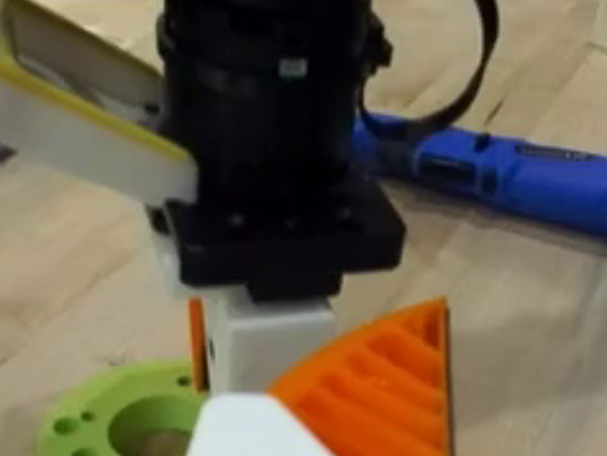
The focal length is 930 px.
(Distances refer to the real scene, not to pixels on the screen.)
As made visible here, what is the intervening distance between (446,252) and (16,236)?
0.230m

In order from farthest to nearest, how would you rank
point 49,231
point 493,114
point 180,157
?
point 493,114, point 49,231, point 180,157

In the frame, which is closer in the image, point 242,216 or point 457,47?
point 242,216

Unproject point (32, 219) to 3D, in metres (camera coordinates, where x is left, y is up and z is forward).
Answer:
(0.145, 0.004, 0.538)

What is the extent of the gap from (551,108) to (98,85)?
463mm

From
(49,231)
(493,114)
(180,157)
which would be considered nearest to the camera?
(180,157)

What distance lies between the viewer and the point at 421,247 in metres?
0.527

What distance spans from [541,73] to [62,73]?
531mm

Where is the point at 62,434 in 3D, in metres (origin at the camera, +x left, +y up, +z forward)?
(0.090, -0.078, 0.367)

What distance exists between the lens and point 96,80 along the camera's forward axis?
314 millimetres

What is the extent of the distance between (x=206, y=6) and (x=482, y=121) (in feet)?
1.440

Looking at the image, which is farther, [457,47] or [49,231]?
[457,47]

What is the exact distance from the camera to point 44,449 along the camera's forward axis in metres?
0.360

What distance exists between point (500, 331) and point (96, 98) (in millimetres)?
240

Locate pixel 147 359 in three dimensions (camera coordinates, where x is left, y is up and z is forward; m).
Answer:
(0.070, -0.061, 0.438)

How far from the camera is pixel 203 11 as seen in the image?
0.263 meters

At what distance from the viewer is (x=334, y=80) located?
0.892 feet

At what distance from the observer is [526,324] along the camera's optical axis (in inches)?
18.42

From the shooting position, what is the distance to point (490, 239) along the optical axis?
0.535 metres

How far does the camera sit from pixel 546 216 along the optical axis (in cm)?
54.1

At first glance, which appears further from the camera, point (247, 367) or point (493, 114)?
point (493, 114)

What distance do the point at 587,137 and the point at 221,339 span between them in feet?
1.440

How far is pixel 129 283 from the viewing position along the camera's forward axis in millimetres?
490
